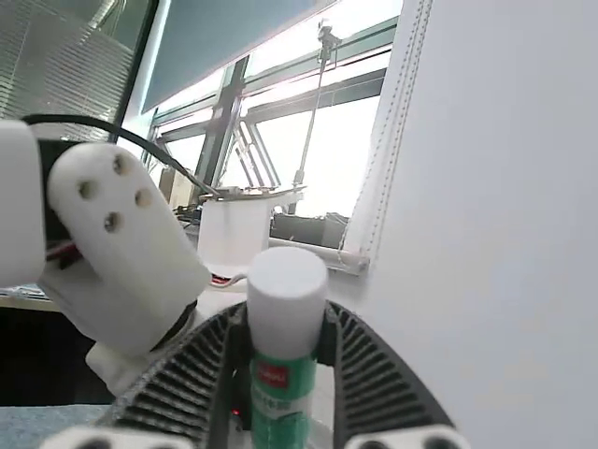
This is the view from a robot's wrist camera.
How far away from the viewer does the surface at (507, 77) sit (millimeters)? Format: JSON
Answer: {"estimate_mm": 563}
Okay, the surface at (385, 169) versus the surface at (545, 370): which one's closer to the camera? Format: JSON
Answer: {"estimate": "surface at (545, 370)"}
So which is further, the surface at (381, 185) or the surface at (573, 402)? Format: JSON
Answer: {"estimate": "surface at (381, 185)"}
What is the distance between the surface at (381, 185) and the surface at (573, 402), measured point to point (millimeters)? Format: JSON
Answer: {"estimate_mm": 378}
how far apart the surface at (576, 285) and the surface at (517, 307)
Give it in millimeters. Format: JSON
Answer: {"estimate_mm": 66}
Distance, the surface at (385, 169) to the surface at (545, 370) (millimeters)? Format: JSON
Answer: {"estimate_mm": 359}
